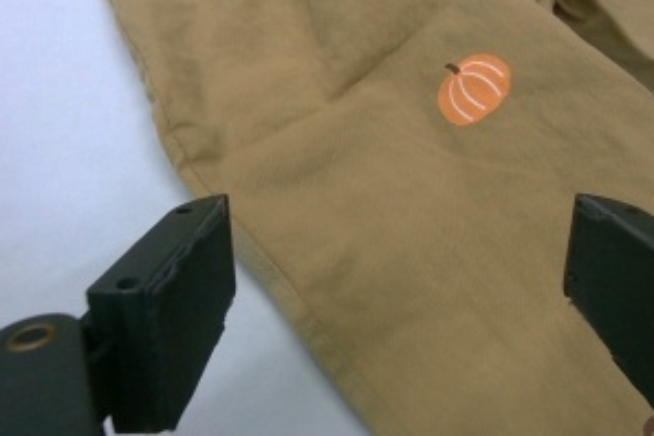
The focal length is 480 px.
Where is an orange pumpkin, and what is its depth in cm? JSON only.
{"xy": [474, 89], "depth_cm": 18.5}
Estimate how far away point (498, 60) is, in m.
0.185
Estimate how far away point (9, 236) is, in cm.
15.1
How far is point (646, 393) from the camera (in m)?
0.078
